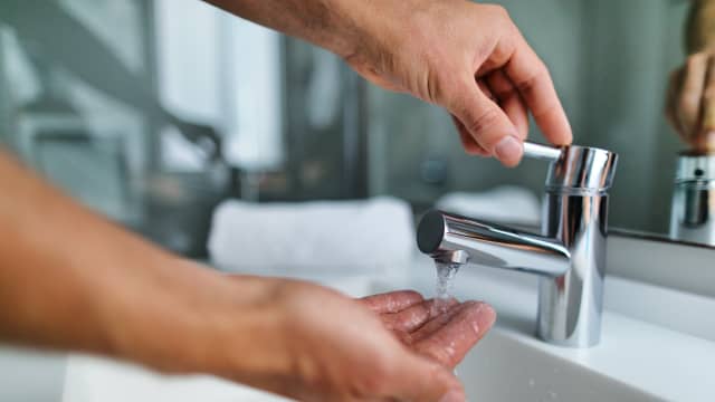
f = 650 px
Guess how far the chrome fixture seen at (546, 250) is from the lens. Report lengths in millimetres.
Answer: 457 mm
